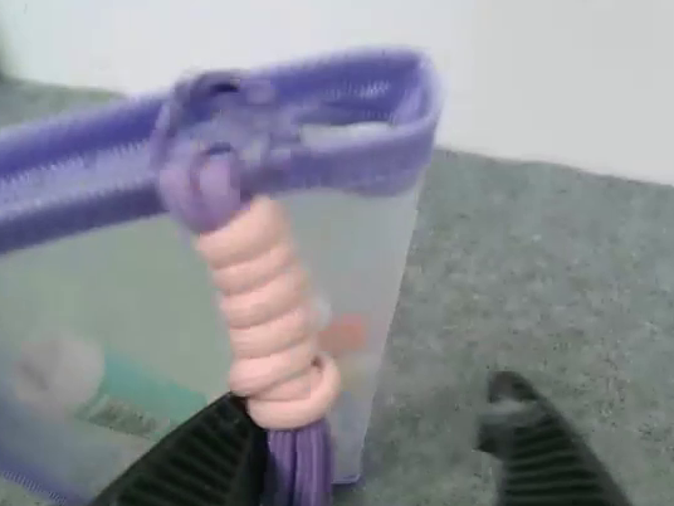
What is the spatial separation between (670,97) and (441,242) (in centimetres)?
22.0

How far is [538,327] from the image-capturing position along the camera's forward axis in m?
0.35

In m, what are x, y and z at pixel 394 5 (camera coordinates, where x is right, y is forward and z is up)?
(0.044, 0.447, 0.191)

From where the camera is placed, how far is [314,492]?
11.1cm

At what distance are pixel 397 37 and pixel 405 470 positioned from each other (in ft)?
1.10

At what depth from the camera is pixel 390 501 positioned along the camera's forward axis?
0.26m

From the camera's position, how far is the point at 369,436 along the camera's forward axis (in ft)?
0.95

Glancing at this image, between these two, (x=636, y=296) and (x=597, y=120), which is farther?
(x=597, y=120)

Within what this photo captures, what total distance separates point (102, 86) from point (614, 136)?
0.46 meters

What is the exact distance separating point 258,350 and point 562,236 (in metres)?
0.38

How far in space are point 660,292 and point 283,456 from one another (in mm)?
358

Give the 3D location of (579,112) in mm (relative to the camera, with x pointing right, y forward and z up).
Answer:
(198, 468, 115)

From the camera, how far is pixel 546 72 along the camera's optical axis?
1.489 ft

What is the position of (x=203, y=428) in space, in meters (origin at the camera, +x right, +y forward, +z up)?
(-0.023, 0.098, -0.031)

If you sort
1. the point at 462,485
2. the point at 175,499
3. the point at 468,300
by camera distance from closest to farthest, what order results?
the point at 175,499 → the point at 462,485 → the point at 468,300

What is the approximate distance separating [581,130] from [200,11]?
332mm

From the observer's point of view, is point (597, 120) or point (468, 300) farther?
point (597, 120)

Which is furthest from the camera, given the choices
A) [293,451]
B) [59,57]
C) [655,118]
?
[59,57]

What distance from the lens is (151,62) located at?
0.52m

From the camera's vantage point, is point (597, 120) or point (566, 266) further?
point (597, 120)

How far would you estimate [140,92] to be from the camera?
1.773 ft

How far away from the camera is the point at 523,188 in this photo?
466mm

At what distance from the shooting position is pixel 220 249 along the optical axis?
91mm
